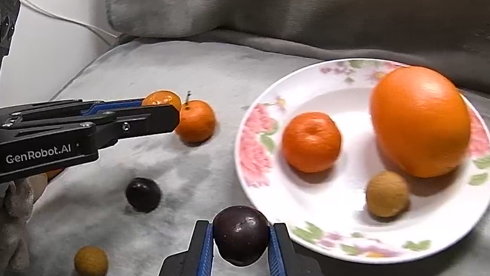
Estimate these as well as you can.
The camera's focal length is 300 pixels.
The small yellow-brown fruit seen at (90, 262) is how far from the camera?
17.4 cm
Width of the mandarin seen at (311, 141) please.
3.8 cm
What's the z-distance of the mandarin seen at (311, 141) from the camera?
18.4 cm
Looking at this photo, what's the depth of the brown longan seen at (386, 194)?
15.4 cm
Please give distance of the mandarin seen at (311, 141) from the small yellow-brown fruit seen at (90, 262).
16.3 cm
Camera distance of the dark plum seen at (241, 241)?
11.0 cm
